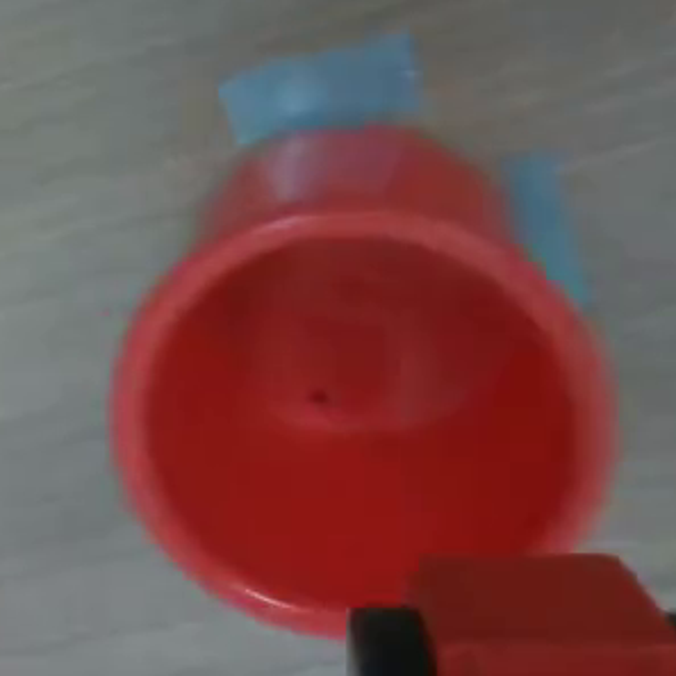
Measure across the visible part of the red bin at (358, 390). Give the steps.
True size ≈ 9.1 cm
Opposite edges: (117, 458), (558, 292)
Size in pixels = √((558 − 117)² + (458 − 292)²) = 471 px
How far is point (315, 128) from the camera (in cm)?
32.0
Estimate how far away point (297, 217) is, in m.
0.252
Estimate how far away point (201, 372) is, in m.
0.320
